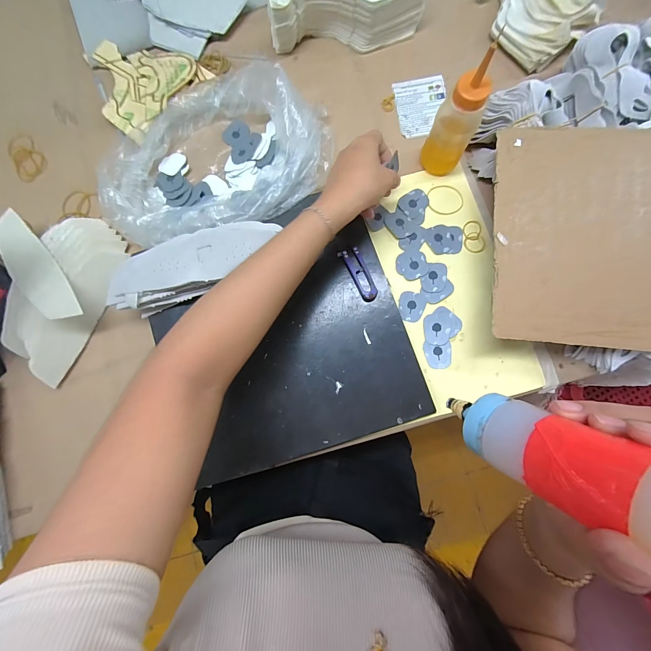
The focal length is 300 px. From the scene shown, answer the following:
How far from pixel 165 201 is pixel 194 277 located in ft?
0.50

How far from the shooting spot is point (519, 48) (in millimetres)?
409

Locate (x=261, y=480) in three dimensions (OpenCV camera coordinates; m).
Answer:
(-0.101, 0.244, 0.472)

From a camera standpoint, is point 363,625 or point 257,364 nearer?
point 363,625

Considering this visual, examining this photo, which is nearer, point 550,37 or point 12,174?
point 550,37

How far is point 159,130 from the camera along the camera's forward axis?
416mm

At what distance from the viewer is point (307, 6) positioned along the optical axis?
1.358ft

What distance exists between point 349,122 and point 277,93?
111 mm

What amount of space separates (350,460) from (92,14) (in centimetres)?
80.2

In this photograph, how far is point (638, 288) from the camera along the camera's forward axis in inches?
12.49

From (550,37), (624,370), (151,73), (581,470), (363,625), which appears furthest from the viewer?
(624,370)

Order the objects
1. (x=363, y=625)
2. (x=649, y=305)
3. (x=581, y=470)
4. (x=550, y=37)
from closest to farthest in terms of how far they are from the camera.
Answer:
(x=581, y=470) < (x=363, y=625) < (x=649, y=305) < (x=550, y=37)

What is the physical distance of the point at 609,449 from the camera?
139 mm

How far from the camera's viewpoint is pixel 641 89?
0.36 meters

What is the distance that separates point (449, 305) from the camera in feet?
1.26

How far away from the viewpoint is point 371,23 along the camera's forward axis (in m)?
0.41

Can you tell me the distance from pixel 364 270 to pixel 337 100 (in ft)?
0.86

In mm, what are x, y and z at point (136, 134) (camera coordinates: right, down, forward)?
(-268, -271, 425)

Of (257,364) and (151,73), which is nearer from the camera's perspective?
(257,364)

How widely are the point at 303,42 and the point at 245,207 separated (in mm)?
299

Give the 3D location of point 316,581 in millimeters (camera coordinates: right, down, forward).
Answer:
(-6, 190, 223)

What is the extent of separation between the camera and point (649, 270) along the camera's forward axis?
317 millimetres

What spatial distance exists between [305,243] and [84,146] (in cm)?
42.1
